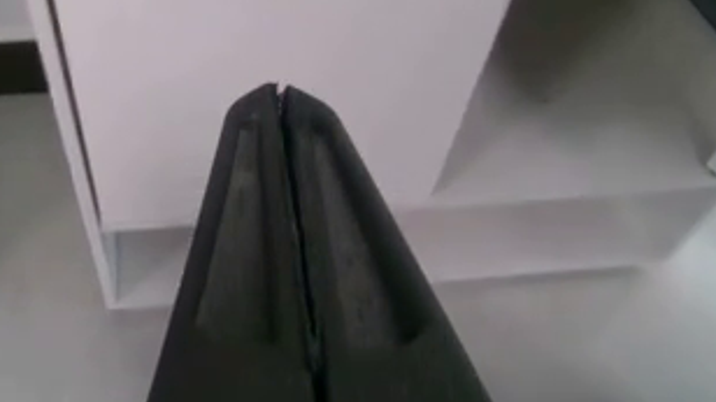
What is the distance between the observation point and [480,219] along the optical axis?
62.2 cm

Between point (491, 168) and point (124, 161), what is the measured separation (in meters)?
0.25

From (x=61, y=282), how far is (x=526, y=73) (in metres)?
0.39

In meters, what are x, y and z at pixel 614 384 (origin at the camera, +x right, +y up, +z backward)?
(0.184, -0.134, -0.612)

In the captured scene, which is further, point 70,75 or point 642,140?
point 642,140

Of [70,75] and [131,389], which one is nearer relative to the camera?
[70,75]

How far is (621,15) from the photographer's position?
636 millimetres

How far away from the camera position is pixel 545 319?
0.63 meters

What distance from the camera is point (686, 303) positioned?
66.0 cm

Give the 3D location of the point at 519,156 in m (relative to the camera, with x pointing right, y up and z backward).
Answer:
(0.107, 0.031, -0.549)

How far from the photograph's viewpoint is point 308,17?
355 mm

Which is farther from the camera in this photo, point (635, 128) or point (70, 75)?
point (635, 128)

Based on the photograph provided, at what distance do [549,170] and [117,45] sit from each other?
0.32 metres

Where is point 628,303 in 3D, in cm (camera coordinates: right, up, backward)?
(20.8, -7.9, -65.2)

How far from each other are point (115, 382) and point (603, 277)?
39.6 cm

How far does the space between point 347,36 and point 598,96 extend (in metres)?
0.28

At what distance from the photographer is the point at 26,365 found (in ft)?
1.74

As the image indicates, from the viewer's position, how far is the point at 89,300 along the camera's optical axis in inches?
22.33

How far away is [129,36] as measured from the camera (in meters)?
0.34

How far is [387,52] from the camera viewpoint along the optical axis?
0.39 metres

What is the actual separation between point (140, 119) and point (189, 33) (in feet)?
0.21
